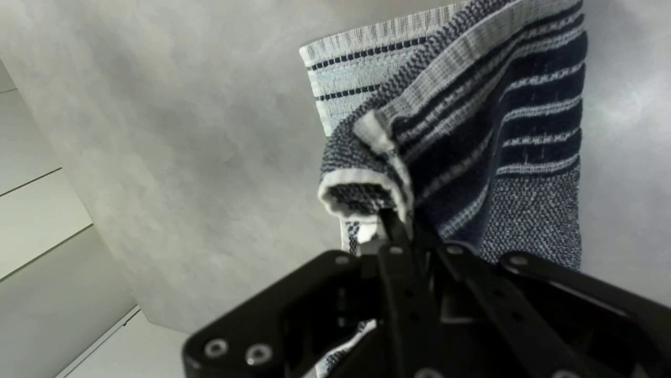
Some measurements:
Prompt: Which is nearer in depth, pixel 178,156 or pixel 61,343?
Response: pixel 178,156

Prompt: Which is nearer in depth, the table seen at 220,136 or pixel 170,297?
Response: table seen at 220,136

Prompt: Which is nearer in depth, pixel 143,51 or pixel 465,209?
Response: pixel 465,209

Prompt: Which is nearer in depth, pixel 543,102 or pixel 111,108?
Response: pixel 543,102

Prompt: Estimate, in the real 3D scene, the distance from the table seen at 220,136 to pixel 465,209. (Unit: inches) Number only.
Response: 12.4

Prompt: Roughly how far is pixel 543,102 from pixel 61,343 in the actual scene (inches)? Number only.
Response: 37.4

Prompt: Straight-line distance, pixel 170,297 to pixel 178,156 (inches)? Number only.
Response: 12.6

Prompt: Measure the straight-line distance from pixel 111,108 to pixel 143,51. (Unit: inches) Number only.
Response: 4.5

